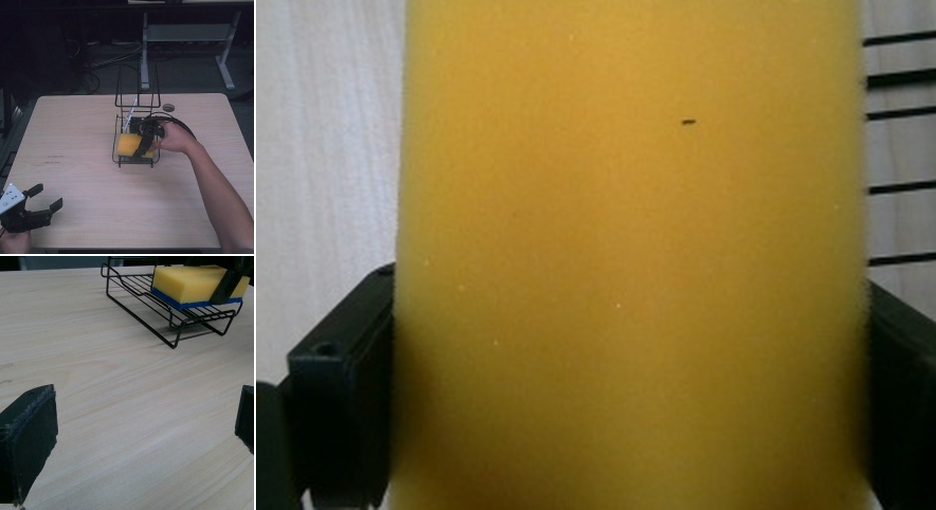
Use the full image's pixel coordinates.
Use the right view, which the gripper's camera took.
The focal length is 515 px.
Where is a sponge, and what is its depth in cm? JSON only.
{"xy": [625, 251], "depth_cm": 6.2}
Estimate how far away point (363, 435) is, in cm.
6.4
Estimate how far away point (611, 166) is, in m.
0.063
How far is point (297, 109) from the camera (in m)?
0.166
